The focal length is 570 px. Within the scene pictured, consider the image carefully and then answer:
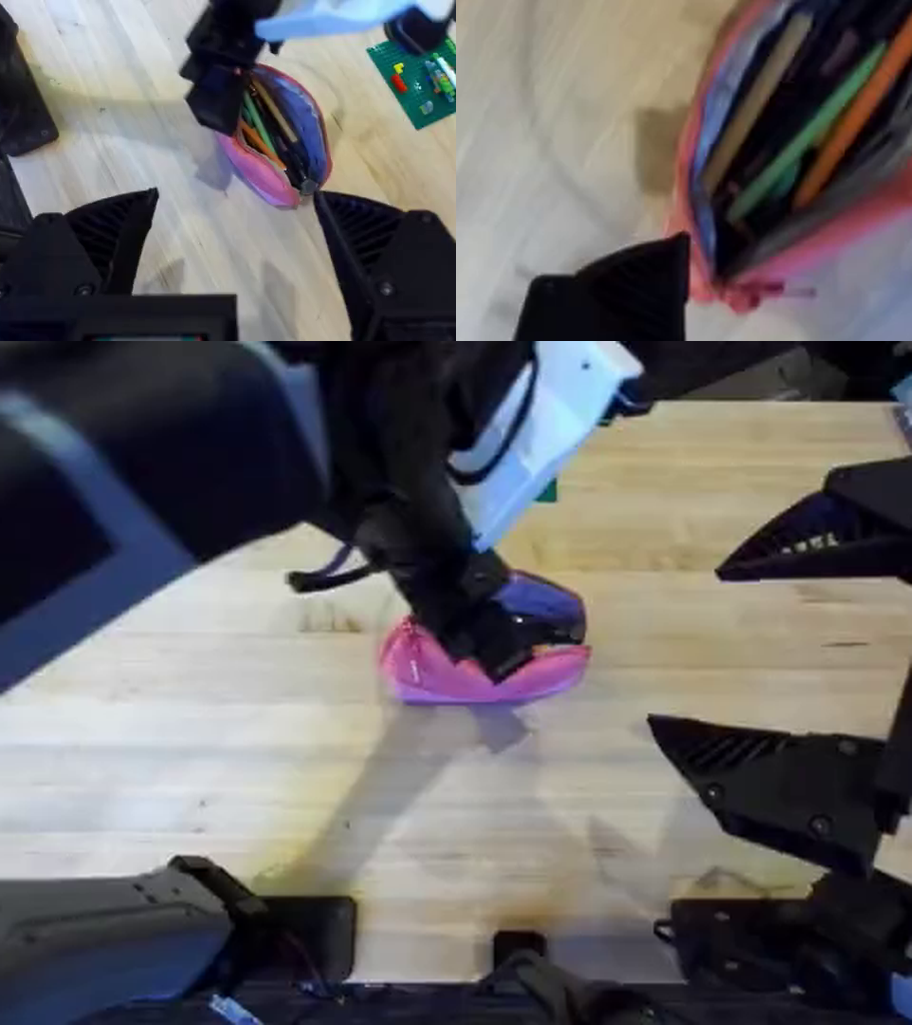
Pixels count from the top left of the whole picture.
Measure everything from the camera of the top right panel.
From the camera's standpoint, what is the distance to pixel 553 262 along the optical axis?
1.151 feet

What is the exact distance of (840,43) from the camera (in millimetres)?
262

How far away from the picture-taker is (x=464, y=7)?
1.046 feet

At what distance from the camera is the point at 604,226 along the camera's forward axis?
0.342 metres

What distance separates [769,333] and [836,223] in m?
0.129

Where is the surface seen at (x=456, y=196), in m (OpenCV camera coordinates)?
(-0.137, 0.016, 0.346)

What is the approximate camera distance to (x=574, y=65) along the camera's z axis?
1.053 ft

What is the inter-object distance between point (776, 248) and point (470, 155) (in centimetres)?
19.2

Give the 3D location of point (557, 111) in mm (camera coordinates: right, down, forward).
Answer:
(-72, -33, 328)

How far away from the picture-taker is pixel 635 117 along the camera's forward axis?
32.5 cm

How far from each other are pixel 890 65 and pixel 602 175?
16.7 cm

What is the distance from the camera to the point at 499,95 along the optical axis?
329mm

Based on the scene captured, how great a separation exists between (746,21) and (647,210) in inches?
5.96

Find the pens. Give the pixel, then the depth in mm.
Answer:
(867, 104), 268 mm

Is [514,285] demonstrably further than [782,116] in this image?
Yes

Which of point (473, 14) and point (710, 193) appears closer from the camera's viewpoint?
point (710, 193)

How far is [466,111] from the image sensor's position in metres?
0.332

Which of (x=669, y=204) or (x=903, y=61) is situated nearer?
(x=903, y=61)
